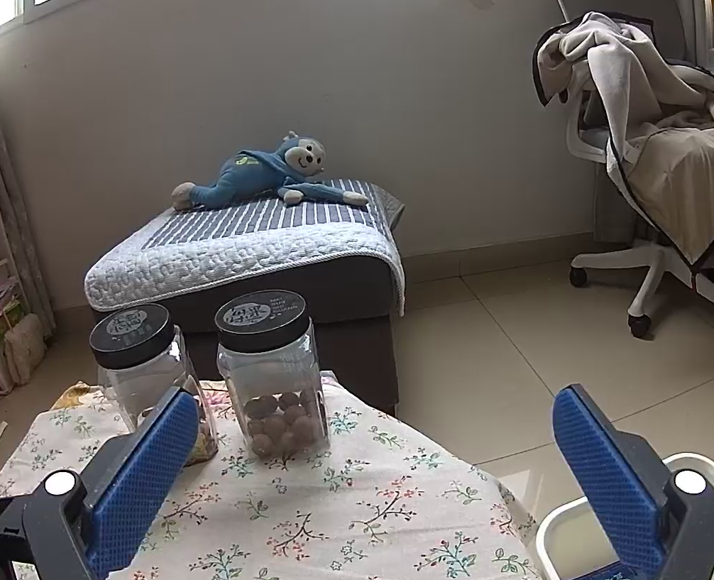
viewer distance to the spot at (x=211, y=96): 111 cm.
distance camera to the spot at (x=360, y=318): 73 cm.
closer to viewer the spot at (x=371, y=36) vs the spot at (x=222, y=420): The spot at (x=222, y=420).
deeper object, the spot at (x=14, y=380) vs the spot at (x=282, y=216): The spot at (x=14, y=380).
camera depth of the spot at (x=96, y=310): 70 cm.
